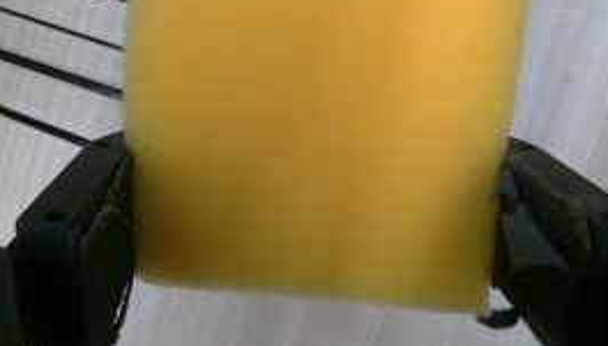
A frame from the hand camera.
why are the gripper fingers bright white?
they aren't, they're black
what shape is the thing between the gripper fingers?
roughly rectangular
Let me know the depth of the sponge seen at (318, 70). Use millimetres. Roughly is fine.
85
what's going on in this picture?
a black two-fingered gripper is holding a yellow sponge-like block above a pale wood-grain surface, with some thin black lines at the upper left.
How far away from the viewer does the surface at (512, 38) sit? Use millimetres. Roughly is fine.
86
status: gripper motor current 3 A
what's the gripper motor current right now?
3 A
